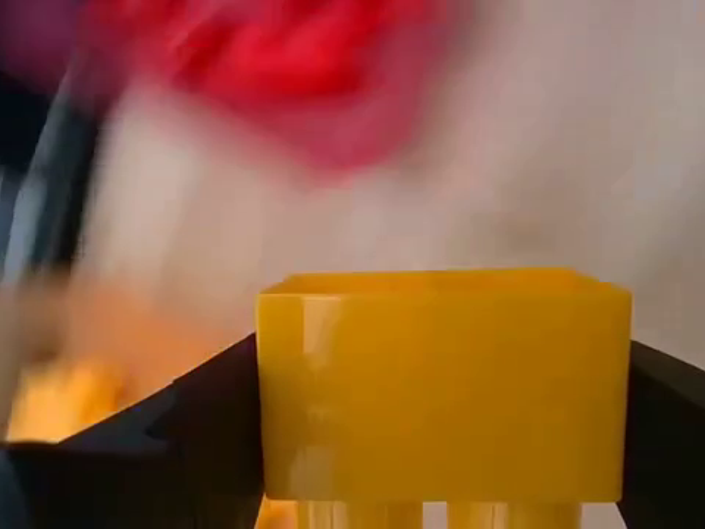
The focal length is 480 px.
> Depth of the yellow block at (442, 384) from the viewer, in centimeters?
7.3 centimeters.
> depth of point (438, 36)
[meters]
0.216 meters.
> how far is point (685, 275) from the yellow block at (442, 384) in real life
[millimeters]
180 millimeters.
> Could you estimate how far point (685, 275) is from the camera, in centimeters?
19.7 centimeters.
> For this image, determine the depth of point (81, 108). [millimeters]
284 millimeters.
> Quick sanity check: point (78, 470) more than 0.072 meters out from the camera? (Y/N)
N.
